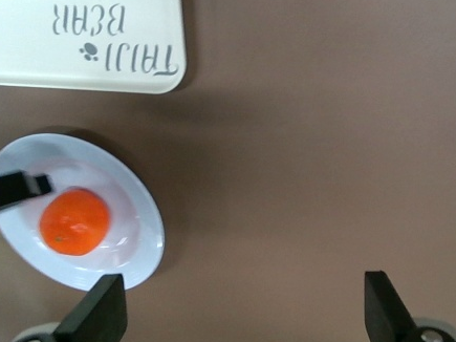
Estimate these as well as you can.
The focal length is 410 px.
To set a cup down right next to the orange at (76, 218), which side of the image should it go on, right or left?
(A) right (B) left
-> B
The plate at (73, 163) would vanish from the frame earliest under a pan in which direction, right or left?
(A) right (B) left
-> A
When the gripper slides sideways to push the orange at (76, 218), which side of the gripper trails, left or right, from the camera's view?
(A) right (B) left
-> A
